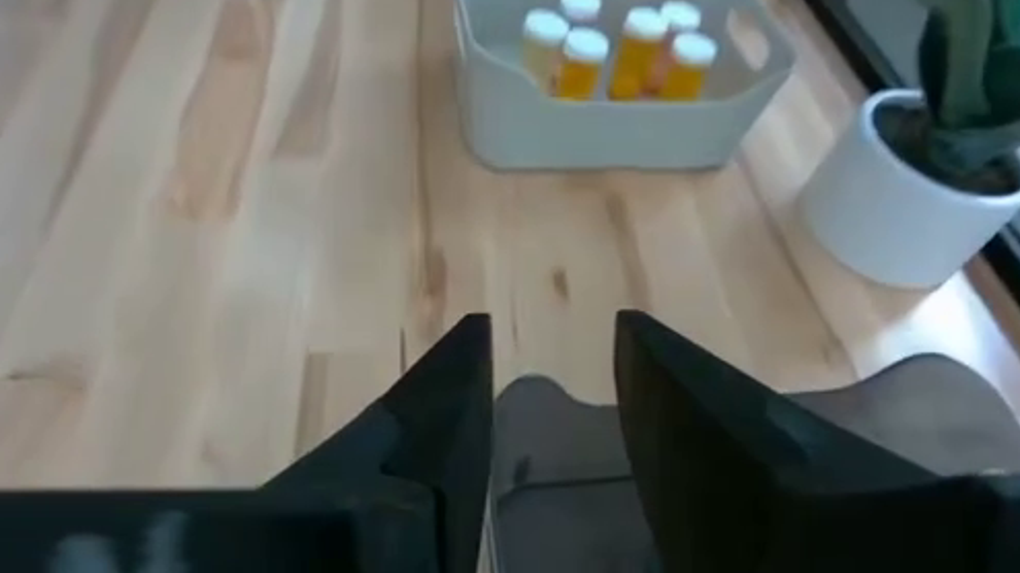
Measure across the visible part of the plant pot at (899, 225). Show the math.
Real size ~ 9.3 cm
Edges: (838, 138), (984, 243)
Size in the image = sqrt((984 - 838)**2 + (243 - 138)**2) = 180 px
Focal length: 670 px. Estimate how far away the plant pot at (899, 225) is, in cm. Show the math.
Depth = focal length * real size / size in the image = 670 * 9.3 / 180 = 34.6 cm
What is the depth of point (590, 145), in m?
0.396
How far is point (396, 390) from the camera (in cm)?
7.6
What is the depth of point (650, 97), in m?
0.439
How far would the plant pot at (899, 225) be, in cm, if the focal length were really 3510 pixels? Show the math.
Depth = focal length * real size / size in the image = 3510 * 9.3 / 180 = 181.4 cm
